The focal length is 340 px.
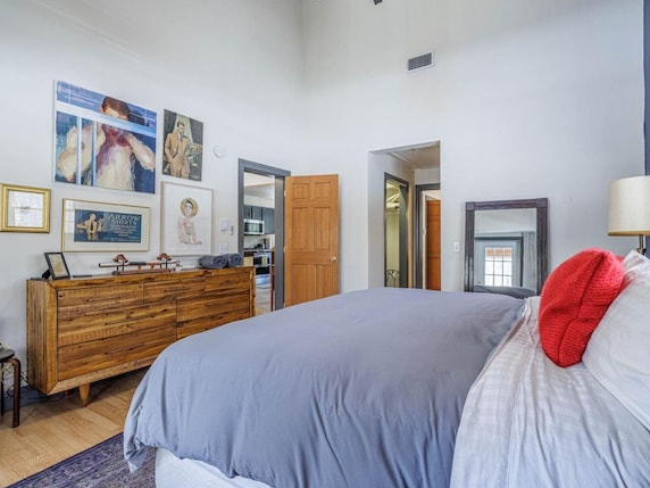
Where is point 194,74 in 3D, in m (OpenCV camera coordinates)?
(-1.39, -1.81, 3.73)

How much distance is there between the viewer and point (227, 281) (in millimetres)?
3495

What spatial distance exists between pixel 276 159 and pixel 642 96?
12.8ft

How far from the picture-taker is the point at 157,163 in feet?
11.0

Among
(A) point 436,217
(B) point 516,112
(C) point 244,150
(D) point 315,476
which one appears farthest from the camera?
(A) point 436,217

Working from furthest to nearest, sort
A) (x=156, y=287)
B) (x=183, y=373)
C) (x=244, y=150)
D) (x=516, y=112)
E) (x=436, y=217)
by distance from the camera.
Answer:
(x=436, y=217) → (x=244, y=150) → (x=516, y=112) → (x=156, y=287) → (x=183, y=373)

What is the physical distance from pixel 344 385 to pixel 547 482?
50 cm

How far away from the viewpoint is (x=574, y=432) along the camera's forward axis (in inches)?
27.1

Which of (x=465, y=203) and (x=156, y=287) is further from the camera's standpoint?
(x=465, y=203)

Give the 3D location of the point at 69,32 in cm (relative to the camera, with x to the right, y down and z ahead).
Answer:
(-200, -166, 278)

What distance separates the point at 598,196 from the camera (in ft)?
10.3

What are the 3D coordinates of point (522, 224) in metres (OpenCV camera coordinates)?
(2.03, -0.20, 3.45)

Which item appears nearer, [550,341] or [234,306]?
[550,341]

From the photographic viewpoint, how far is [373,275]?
4670mm

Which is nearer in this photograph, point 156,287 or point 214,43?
point 156,287

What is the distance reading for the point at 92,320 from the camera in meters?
2.48

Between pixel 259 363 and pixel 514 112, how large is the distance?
3706mm

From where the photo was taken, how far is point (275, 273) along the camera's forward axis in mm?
4996

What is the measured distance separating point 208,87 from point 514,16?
336 centimetres

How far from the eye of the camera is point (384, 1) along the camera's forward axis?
14.4 feet

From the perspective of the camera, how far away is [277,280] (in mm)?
4971

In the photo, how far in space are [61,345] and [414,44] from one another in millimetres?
4559

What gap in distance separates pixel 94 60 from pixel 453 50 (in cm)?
358
